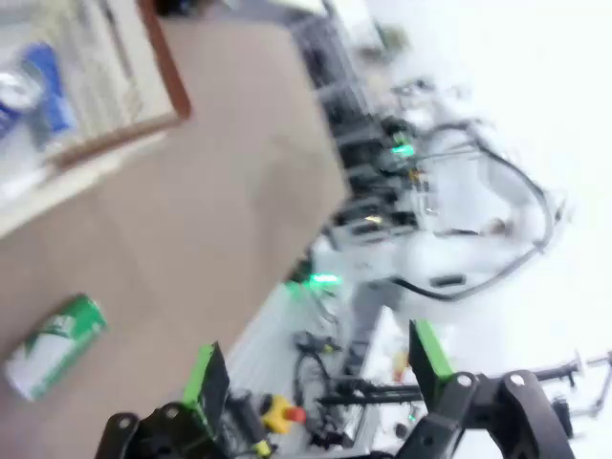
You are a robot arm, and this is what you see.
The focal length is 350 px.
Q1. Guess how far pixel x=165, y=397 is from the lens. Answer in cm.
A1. 42.1 centimeters.

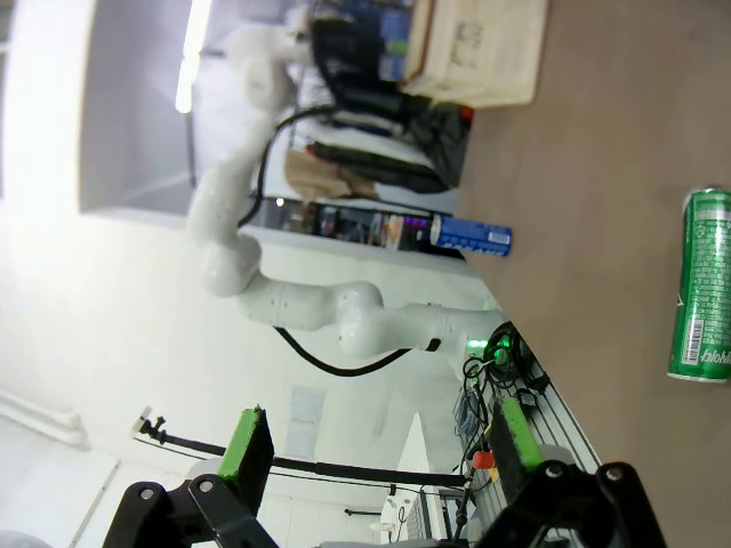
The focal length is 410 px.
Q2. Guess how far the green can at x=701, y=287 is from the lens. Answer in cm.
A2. 21.3 centimeters.

